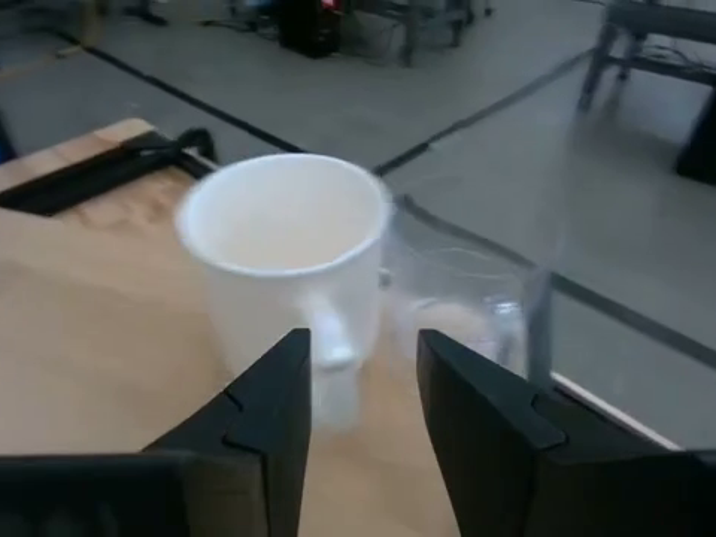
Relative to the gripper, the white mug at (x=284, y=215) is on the left.
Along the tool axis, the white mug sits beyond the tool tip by 120mm.
